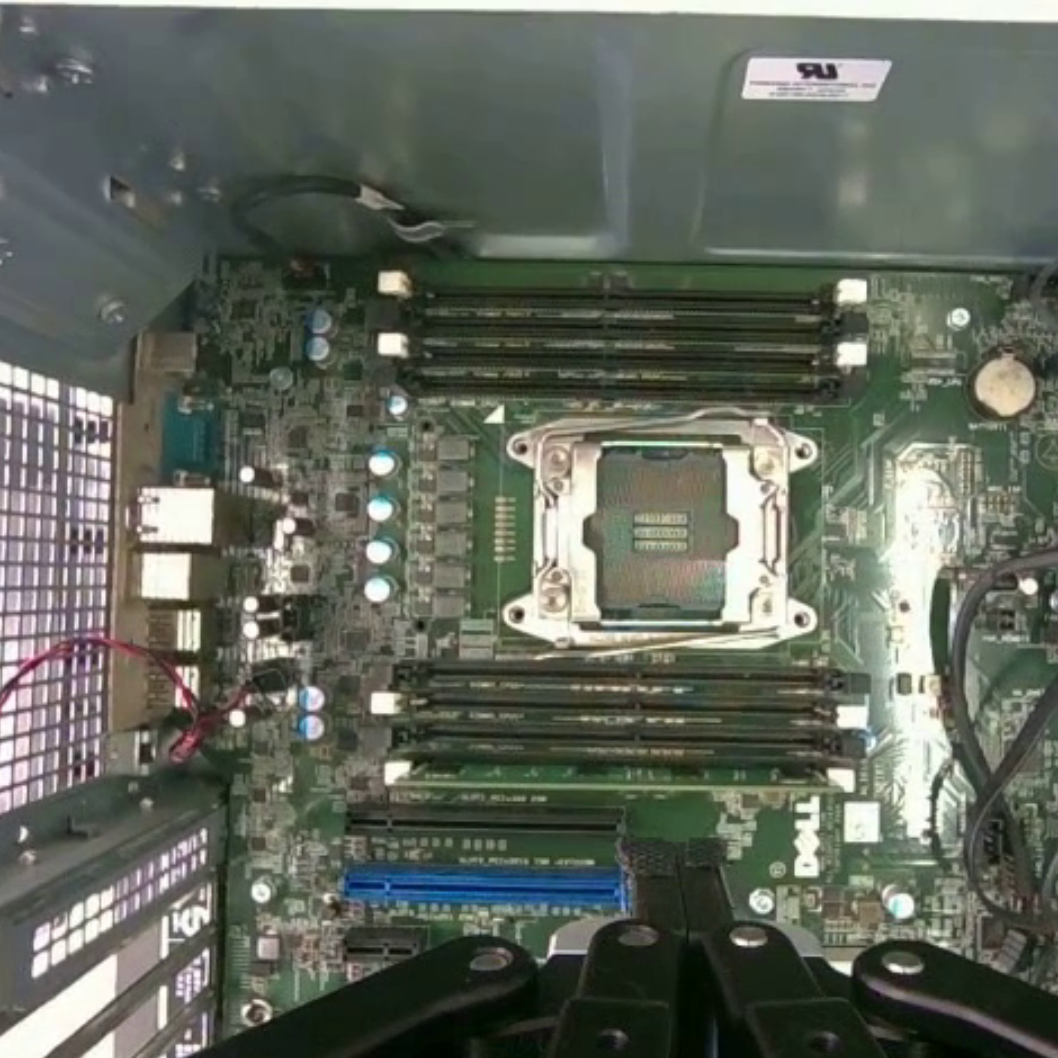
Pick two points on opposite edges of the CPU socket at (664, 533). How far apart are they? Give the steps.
Real size ≈ 8.4 cm
Opposite edges: (534, 533), (786, 533)
Size in the image = 786 − 534 = 252 px
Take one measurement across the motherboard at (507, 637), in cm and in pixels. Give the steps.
Real size ≈ 25.7 cm
Opposite edges: (163, 645), (946, 627)
Size in the image = √((946 − 163)² + (645 − 627)²) = 783 px
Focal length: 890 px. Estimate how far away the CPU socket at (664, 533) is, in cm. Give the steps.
Depth = focal length × real size ÷ size in the image = 890 × 8.4 ÷ 252 = 29.7 cm
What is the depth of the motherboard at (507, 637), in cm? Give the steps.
Depth = focal length × real size ÷ size in the image = 890 × 25.7 ÷ 783 = 29.2 cm
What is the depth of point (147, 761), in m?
0.274
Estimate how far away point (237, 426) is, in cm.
30.3
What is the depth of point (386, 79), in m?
0.197
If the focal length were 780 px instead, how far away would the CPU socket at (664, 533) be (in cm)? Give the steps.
Depth = focal length × real size ÷ size in the image = 780 × 8.4 ÷ 252 = 26.0 cm
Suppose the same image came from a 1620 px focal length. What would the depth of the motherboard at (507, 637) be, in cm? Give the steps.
Depth = focal length × real size ÷ size in the image = 1620 × 25.7 ÷ 783 = 53.2 cm
